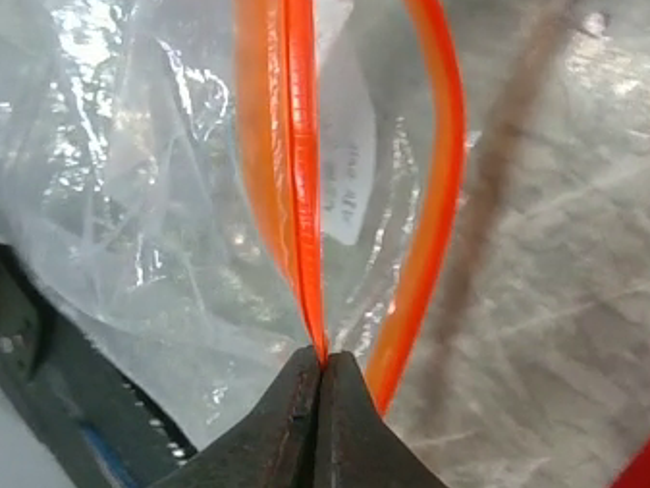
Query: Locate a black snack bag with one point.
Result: I can't find the black snack bag in this picture.
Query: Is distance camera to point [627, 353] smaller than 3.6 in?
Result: no
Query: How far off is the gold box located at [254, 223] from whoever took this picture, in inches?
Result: I can't answer that: there isn't a gold box in the photo.
